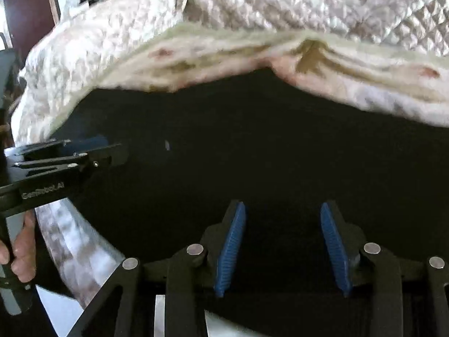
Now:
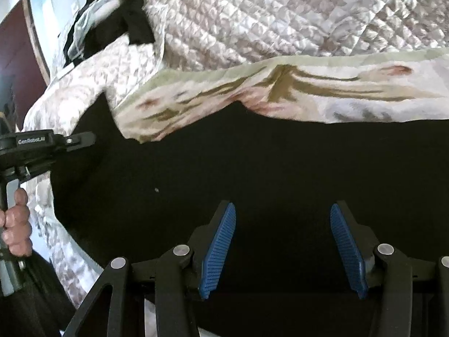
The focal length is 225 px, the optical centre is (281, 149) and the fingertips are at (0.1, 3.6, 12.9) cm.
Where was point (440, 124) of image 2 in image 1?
out of view
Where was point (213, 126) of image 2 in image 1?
[237, 87]
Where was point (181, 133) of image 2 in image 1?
[196, 91]
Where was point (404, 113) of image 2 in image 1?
[431, 115]
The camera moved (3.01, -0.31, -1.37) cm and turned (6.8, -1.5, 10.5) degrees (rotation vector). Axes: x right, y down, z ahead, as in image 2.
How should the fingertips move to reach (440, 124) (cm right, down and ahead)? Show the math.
In image 1: out of view, so can't triangulate
Estimated depth ≈ 18.0 cm
Right of the camera ≈ 15.8 cm
Down from the camera ≈ -2.5 cm
Offset = (right, down, depth) − fingertips = (15.8, -2.5, 18.0) − (0.1, 3.6, 12.9) = (15.7, -6.1, 5.1) cm
Between the fingers? no
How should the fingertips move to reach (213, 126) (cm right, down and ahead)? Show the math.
In image 1: (237, 87)
Lens distortion: small
Corrected for the turn = (237, 87) rotated by (-6.8, 1.5, -10.5) degrees = (236, 123)
Disparity in x = 236 − 213 = 23 px
Pixels from centre = 236 − 281 = -45 px
Depth = (focal length × move right − pixels from centre × move ahead) ÷ disparity = (225 × 3.01 − (-45) × (-1.37)) ÷ 23 = (677.25 − 61.65) ÷ 23 = 615.6 ÷ 23 = 26.8 cm
Right of the camera ≈ -8.3 cm
Down from the camera ≈ -2.9 cm
Offset = (right, down, depth) − fingertips = (-8.3, -2.9, 26.8) − (0.1, 3.6, 12.9) = (-8.4, -6.5, 13.9) cm
Between the fingers? no
